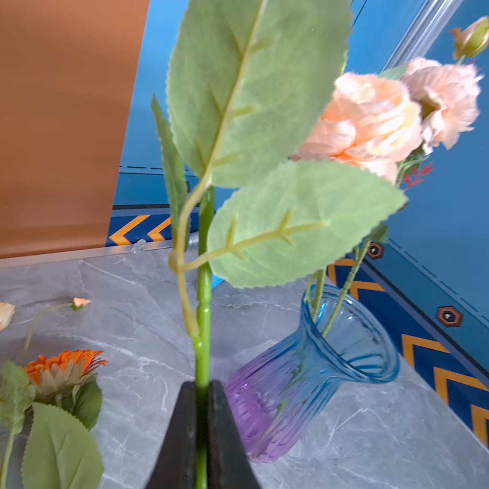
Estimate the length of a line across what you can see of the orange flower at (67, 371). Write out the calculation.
Actual size: about 4.3 cm
Edge pixels: (63, 351), (71, 390)
Apparent size = sqrt((71 - 63)^2 + (390 - 351)^2) = 40 px
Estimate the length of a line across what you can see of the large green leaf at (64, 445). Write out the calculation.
Actual size: about 6.4 cm
Edge pixels: (26, 445), (96, 445)
Apparent size = 96 - 26 = 70 px
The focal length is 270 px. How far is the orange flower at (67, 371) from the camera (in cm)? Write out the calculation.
Distance = focal length * actual size / apparent size = 270 * 4.3 / 40 = 29.0 cm
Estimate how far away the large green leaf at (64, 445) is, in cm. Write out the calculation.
Distance = focal length * actual size / apparent size = 270 * 6.4 / 70 = 24.7 cm
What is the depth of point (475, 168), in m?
0.553
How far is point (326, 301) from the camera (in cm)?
29.9
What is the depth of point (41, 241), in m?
0.475
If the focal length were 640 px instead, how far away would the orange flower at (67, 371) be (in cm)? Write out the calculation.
Distance = focal length * actual size / apparent size = 640 * 4.3 / 40 = 68.8 cm
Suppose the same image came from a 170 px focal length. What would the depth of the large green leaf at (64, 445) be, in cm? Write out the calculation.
Distance = focal length * actual size / apparent size = 170 * 6.4 / 70 = 15.5 cm
